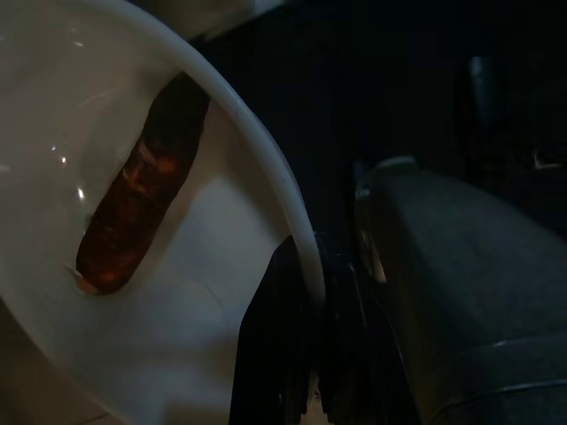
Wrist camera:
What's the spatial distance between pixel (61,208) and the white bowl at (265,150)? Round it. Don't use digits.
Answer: Twelve centimetres.
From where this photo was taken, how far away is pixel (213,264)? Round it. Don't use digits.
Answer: Fourteen centimetres.
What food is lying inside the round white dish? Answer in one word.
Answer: Sausage
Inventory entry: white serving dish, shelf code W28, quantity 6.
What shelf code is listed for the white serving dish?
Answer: The white serving dish is listed under shelf code W28.
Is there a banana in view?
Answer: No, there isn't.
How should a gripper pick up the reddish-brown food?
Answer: Grip it gently across its middle so that it isn't squashed or torn.
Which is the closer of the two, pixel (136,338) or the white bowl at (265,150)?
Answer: The white bowl at (265,150).
